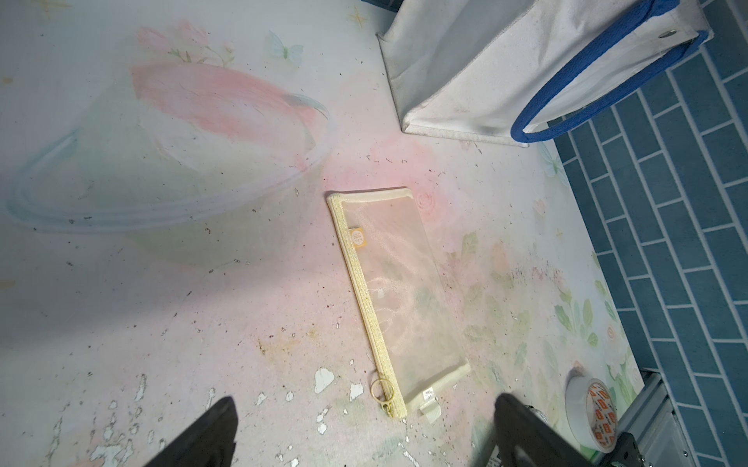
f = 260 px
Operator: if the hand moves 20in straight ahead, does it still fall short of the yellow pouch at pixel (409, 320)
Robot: No.
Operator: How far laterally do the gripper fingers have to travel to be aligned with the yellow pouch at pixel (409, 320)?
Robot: 50mm to the right.
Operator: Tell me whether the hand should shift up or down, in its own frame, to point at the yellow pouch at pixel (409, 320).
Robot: Down.
